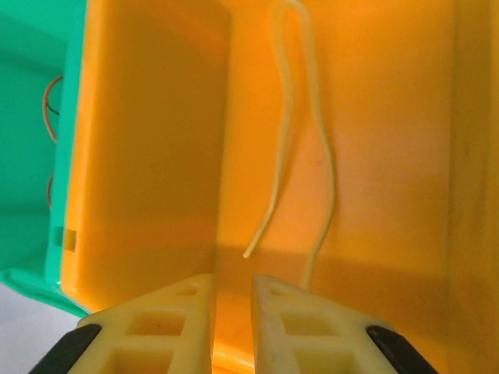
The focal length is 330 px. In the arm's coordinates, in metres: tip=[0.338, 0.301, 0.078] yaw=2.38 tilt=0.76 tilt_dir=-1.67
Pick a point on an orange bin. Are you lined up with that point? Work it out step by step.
Orange bin: pixel (155, 139)
Going straight down, the gripper lands at: (301, 262)
Offset right in the picture ~ -0.041 m
Offset up in the picture ~ 0.050 m
Picture right, in the arm's axes = (cos(yaw), sin(yaw)) = (cos(2.38), sin(2.38)) = (-0.724, 0.690)
Picture up, in the arm's axes = (-sin(yaw), cos(yaw)) = (-0.690, -0.724)
Move = offset right * picture right + offset up * picture up = -0.041 * (-0.724, 0.690) + 0.050 * (-0.690, -0.724) = (-0.005, -0.064) m
New position = tip + move = (0.338, 0.301) + (-0.005, -0.064) = (0.333, 0.237) m
Length of the move = sqrt((-0.005)**2 + (-0.064)**2) = 0.064 m
Lined up (within 0.02 m)? 0.064 >= 0.02, so no
